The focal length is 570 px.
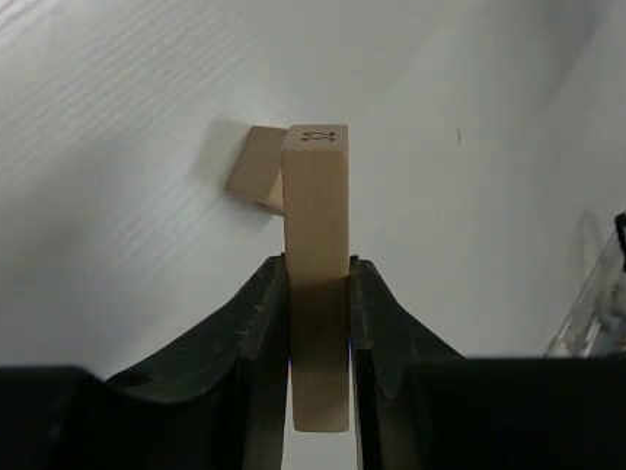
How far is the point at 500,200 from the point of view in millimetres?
374

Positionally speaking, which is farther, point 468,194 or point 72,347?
point 468,194

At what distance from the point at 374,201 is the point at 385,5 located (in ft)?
0.320

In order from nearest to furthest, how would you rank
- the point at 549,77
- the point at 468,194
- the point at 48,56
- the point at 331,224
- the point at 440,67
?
the point at 331,224
the point at 48,56
the point at 440,67
the point at 468,194
the point at 549,77

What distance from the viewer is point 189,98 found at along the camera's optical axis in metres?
0.214

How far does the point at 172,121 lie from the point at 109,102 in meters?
0.024

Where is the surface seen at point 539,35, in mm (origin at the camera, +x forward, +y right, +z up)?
(366, 152, 134)

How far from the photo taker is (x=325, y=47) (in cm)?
25.1

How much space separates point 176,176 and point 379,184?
0.114 meters

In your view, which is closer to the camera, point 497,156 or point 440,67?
point 440,67

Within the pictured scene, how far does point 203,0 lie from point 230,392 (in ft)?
0.587

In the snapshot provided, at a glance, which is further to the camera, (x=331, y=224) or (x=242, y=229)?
(x=242, y=229)

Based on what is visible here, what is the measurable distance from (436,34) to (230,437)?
0.909 feet

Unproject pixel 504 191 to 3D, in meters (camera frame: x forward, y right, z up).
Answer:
(0.376, 0.129, 0.029)

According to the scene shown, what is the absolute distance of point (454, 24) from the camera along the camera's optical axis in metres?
0.306

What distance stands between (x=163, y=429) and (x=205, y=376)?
0.087ft

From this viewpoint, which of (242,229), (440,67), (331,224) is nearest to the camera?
(331,224)

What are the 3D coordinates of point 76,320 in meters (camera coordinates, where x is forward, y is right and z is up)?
(0.205, -0.082, -0.030)

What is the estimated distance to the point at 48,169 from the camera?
0.188 m

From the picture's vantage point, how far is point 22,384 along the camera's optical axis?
0.115 feet

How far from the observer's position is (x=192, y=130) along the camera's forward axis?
218 mm

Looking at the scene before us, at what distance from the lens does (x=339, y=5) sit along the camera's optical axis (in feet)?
0.824

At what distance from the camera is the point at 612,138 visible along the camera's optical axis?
47.7cm
